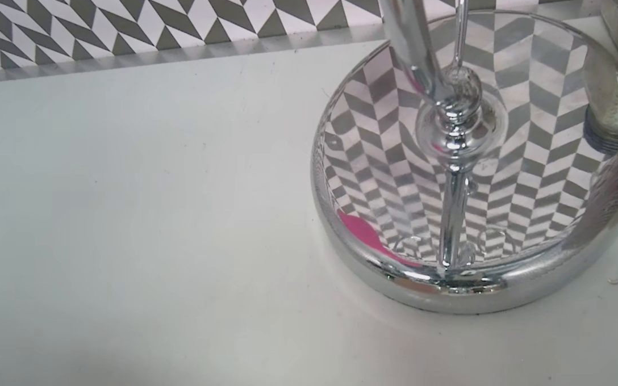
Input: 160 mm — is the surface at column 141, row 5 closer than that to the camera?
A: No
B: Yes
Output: A: No
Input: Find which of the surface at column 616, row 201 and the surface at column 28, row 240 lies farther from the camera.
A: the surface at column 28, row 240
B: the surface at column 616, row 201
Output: A: the surface at column 28, row 240
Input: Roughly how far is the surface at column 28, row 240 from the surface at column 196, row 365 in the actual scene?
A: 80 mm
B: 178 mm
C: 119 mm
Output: B: 178 mm
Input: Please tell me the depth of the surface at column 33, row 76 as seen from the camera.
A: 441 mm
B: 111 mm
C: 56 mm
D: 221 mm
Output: A: 441 mm
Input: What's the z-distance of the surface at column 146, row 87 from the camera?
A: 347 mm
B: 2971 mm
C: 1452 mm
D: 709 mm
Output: A: 347 mm
